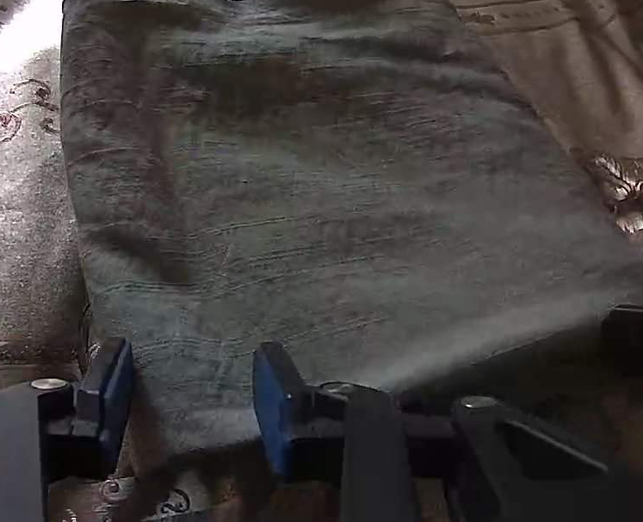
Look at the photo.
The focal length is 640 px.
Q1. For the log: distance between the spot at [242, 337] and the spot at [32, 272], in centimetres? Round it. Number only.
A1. 9

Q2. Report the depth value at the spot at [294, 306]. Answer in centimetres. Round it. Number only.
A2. 16

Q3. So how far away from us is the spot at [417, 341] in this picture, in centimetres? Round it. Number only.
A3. 17

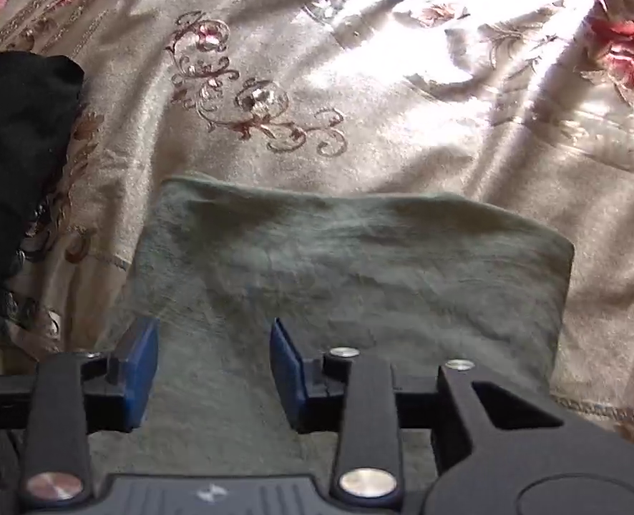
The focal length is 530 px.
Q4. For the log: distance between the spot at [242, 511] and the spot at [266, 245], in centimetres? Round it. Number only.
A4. 18

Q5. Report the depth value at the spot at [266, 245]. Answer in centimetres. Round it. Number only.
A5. 23

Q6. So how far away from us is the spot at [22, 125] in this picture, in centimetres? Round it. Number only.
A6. 34

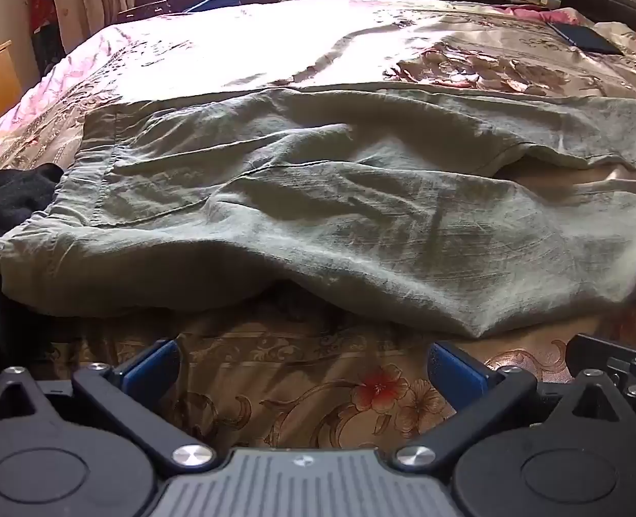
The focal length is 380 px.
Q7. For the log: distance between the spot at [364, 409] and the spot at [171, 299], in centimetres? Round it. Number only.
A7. 12

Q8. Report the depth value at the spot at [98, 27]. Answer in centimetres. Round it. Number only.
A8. 162

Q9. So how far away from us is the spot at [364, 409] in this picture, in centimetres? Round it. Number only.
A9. 19

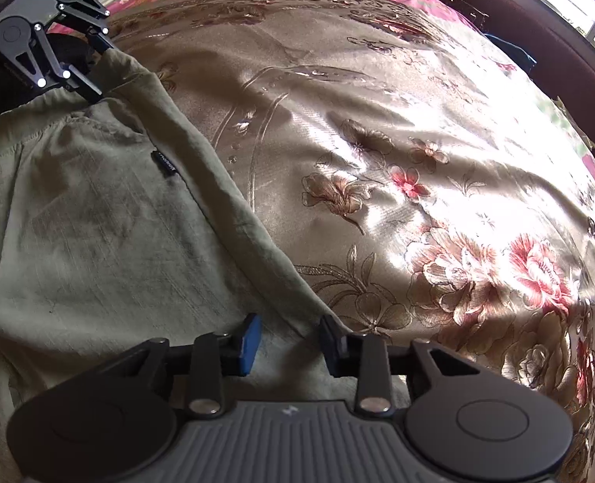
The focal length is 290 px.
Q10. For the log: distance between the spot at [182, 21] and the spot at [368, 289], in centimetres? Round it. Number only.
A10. 41

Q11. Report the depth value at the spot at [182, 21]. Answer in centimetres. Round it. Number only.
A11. 29

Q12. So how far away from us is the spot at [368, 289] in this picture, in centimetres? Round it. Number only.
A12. 17

